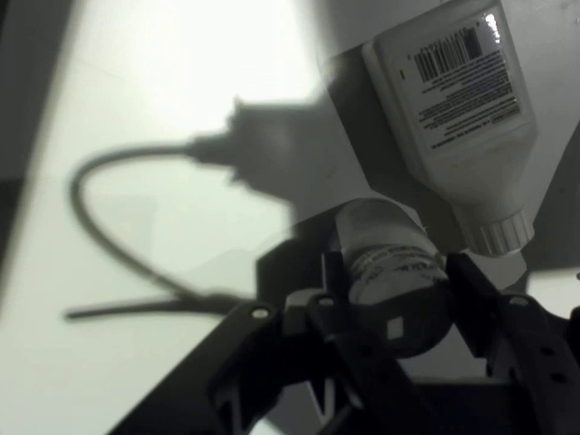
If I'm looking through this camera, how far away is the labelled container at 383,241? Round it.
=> 0.17 m
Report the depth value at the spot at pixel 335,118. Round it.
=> 0.22 m
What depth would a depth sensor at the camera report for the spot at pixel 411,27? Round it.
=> 0.18 m
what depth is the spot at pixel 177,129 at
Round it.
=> 0.22 m
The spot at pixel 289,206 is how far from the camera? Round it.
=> 0.23 m
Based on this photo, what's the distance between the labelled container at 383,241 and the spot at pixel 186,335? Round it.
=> 0.13 m
